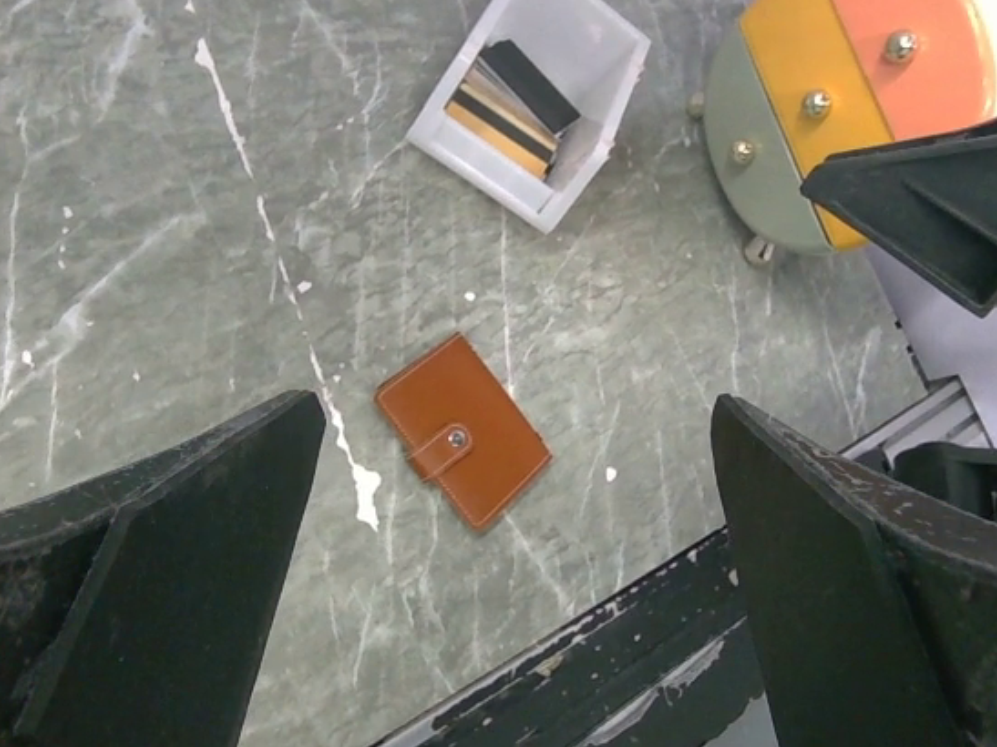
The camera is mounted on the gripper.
(1) Any idea how wide the tray is, in inches? Answer in JSON.
Solution: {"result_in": 4.8}
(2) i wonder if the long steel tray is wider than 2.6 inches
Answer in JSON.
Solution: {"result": null}
